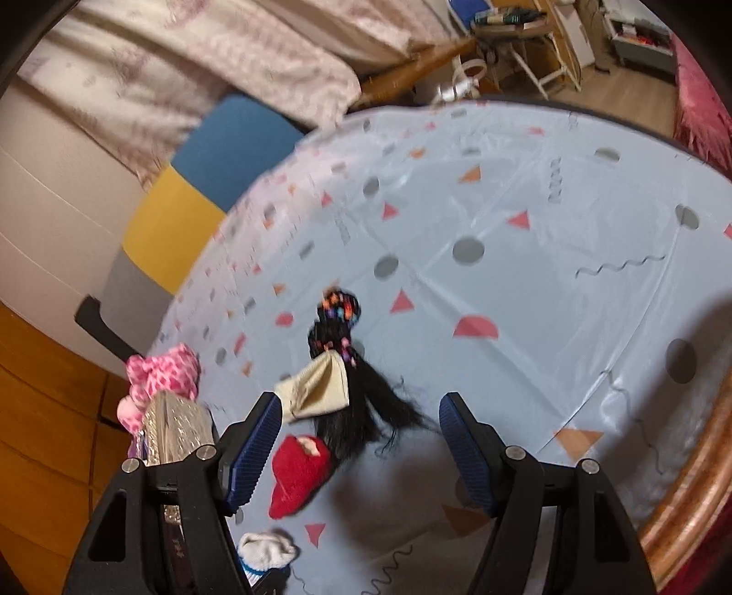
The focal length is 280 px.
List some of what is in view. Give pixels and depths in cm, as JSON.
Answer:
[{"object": "black hair tuft", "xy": [362, 403], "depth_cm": 22.1}]

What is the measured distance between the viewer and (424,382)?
20.9 centimetres

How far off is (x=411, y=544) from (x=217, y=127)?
1.083 meters

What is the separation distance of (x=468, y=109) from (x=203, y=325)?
0.701 m

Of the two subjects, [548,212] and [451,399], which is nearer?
[451,399]

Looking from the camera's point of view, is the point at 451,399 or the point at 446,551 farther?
the point at 446,551

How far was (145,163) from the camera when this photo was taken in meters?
0.743

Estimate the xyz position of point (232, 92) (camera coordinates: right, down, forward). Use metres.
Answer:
(-0.444, -0.795, 0.667)

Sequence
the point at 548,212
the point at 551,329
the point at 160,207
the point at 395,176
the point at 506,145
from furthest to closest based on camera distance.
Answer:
the point at 160,207
the point at 395,176
the point at 506,145
the point at 548,212
the point at 551,329

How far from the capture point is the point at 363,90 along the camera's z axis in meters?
0.720

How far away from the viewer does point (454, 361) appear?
0.201 meters

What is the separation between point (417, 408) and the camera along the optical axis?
0.202 metres

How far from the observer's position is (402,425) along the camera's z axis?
0.202m

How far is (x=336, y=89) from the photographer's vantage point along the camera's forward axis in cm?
71.0

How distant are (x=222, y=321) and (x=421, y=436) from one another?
0.458 m

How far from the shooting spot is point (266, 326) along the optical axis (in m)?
0.389

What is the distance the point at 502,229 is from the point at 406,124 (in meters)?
0.374

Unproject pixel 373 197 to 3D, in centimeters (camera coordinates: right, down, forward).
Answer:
(1.8, -16.3, 35.1)
